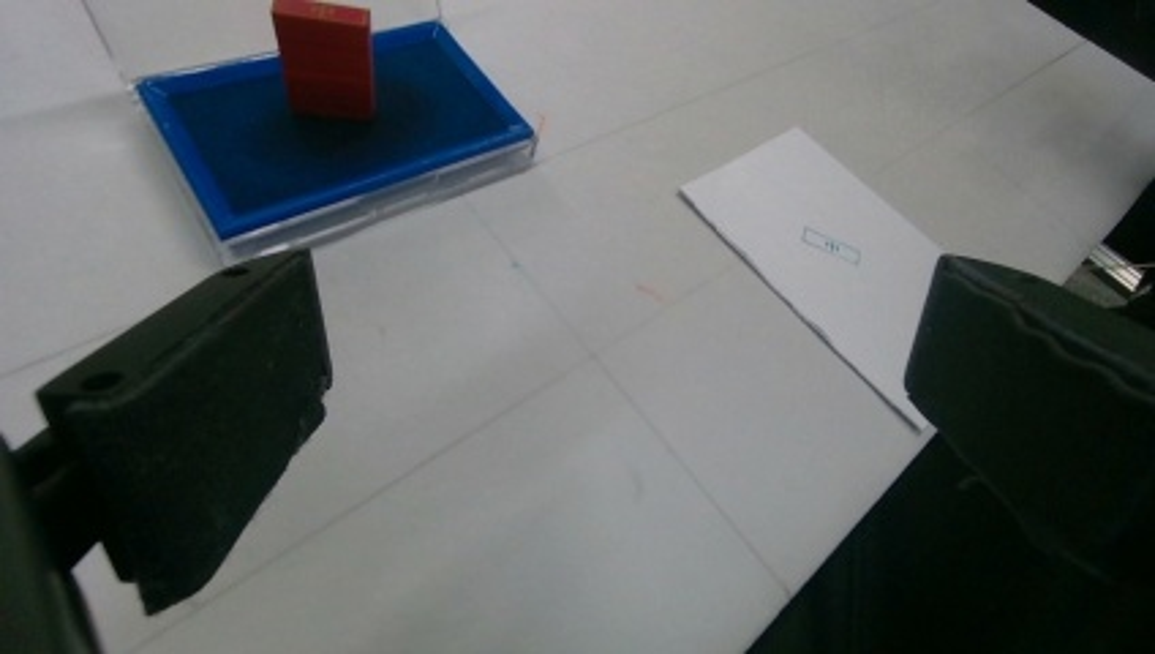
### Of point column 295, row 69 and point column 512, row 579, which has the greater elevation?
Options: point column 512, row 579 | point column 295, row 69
point column 295, row 69

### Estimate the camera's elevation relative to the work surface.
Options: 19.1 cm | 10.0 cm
19.1 cm

